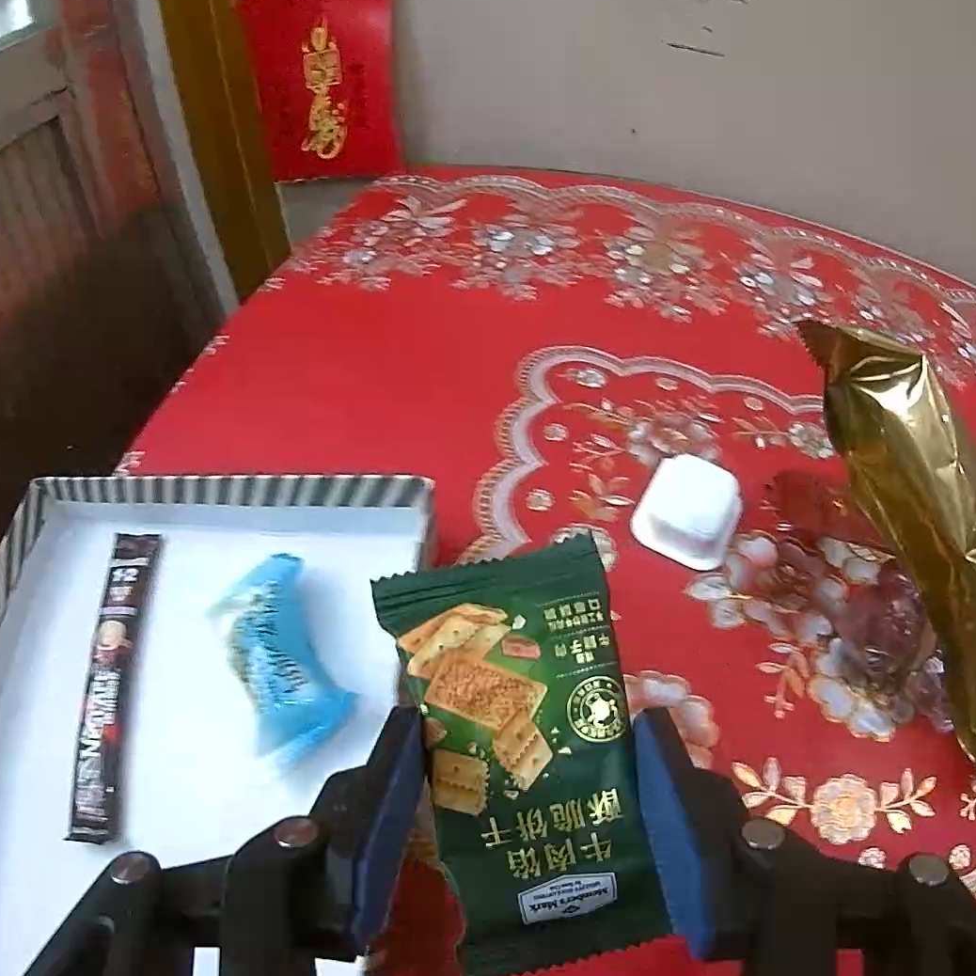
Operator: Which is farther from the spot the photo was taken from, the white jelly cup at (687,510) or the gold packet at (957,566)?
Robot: The white jelly cup is farther.
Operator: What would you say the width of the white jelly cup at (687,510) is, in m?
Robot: Just about 0.044 meters.
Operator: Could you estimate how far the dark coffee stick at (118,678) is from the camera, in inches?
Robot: 7.8 inches.
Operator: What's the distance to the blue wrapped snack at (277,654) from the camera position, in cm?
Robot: Close to 18.7 centimeters.
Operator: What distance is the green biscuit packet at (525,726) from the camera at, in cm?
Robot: Estimated at 11.8 centimeters.
